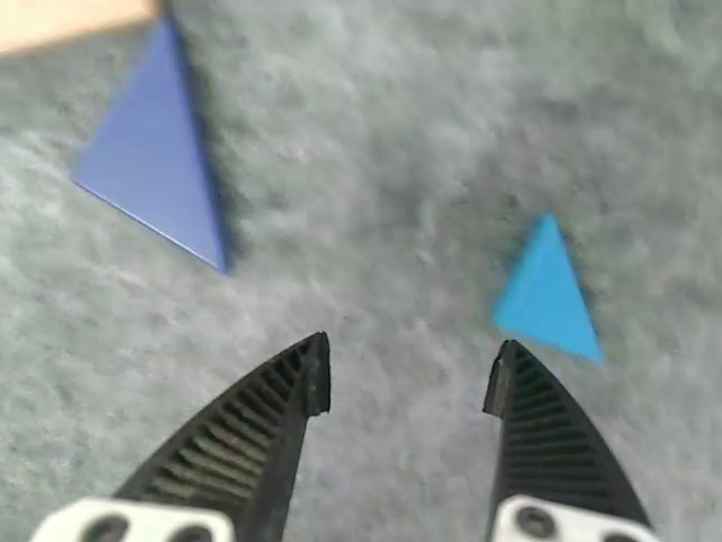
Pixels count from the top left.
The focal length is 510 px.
> what depth is the light blue triangle at (547, 297) at
(A) 3.7 in
(B) 5.6 in
B
> what depth is the spot at pixel (630, 182) at
(A) 12.1 in
(B) 5.5 in
(C) 2.5 in
(D) 1.2 in
B
> what depth is the spot at pixel (380, 387) at
(A) 1.6 in
(B) 3.1 in
(C) 6.2 in
(D) 12.3 in
C
> what depth is the spot at pixel (680, 221) at
(A) 5.7 in
(B) 18.6 in
(C) 10.3 in
A
> what depth is the spot at pixel (379, 316) at
(A) 6.0 in
(B) 3.9 in
(C) 2.5 in
A
> what depth is the spot at pixel (687, 89) at
(A) 10.8 in
(B) 5.3 in
B
